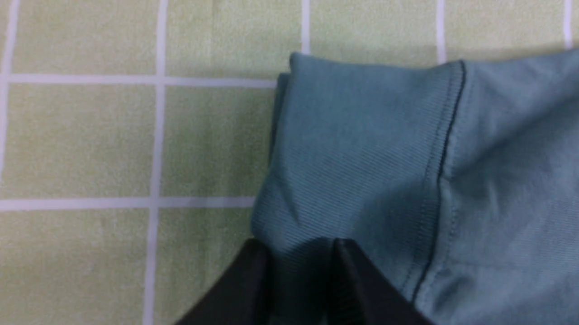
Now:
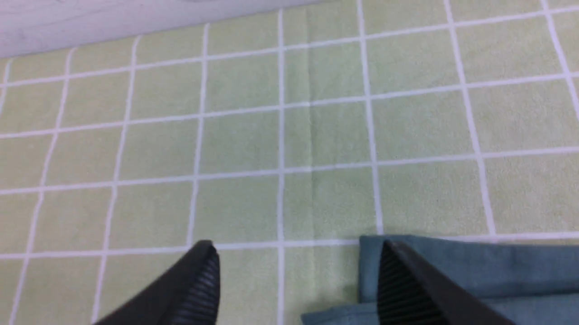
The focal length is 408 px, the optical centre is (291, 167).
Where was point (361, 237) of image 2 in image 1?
[280, 75]
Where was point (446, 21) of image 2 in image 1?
out of view
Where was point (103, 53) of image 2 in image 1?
out of view
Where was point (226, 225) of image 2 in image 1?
[74, 46]
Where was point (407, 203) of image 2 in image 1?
[345, 35]
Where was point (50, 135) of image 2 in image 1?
out of view
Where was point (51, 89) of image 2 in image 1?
out of view
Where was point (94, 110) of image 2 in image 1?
out of view
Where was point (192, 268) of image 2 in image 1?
on the gripper
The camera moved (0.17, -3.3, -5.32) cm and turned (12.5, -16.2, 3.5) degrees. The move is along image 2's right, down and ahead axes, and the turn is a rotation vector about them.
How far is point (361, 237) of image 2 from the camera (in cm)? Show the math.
Match in image 1: (280, 75)
Lens distortion: small
Corrected for the turn = (280, 75) rotated by (-12.5, 16.2, -3.5) degrees = (394, 162)
Parallax in y = 162 - 237 = -75 px
Pixels from centre = 162 - 167 = -5 px
Depth = (focal length · move down - pixels from centre · move ahead) / parallax = (408 · (-3.3) - (-5) · (-5.32)) / (-75) = (-1346.4 - 26.6) / (-75) = -1373 / (-75) = 18.3 cm
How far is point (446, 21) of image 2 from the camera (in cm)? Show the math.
Match in image 1: out of view, so can't triangulate
Depth ≈ 21.6 cm
